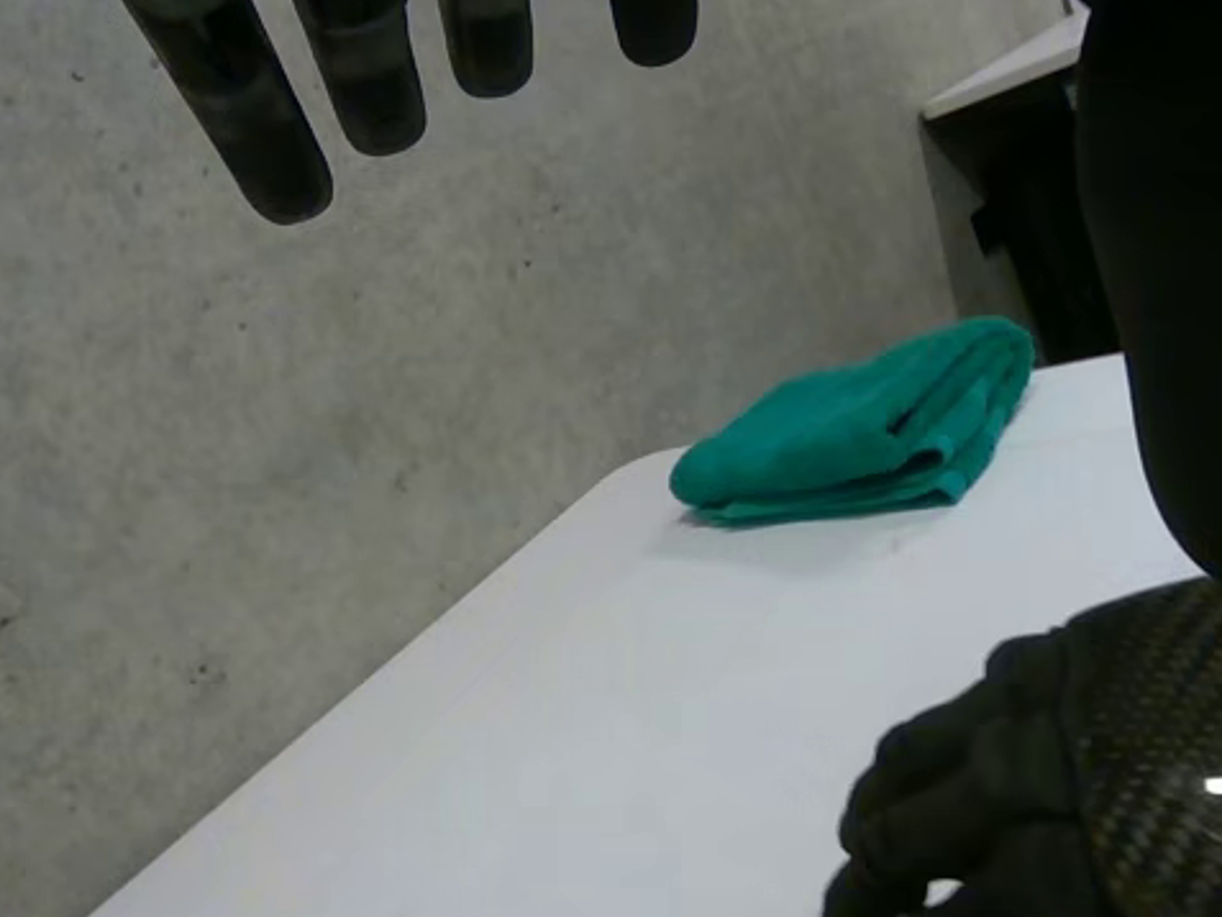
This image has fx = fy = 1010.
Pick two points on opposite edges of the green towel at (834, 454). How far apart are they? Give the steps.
Actual span ≈ 24.2 cm
Endpoints: (684, 506), (1025, 388)
Apparent span = √((1025 − 684)² + (506 − 388)²) = 361 px
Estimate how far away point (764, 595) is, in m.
0.573
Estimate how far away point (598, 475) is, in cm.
95.5
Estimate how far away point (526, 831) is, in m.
0.456
